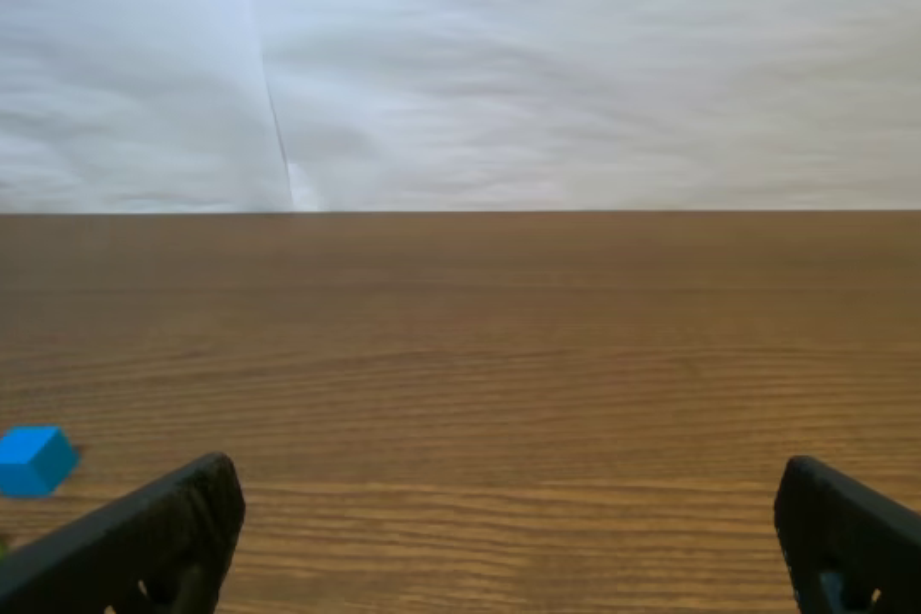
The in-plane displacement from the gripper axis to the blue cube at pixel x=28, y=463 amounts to 26 cm left and 14 cm down.
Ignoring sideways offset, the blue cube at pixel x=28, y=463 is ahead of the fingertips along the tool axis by 14 cm.
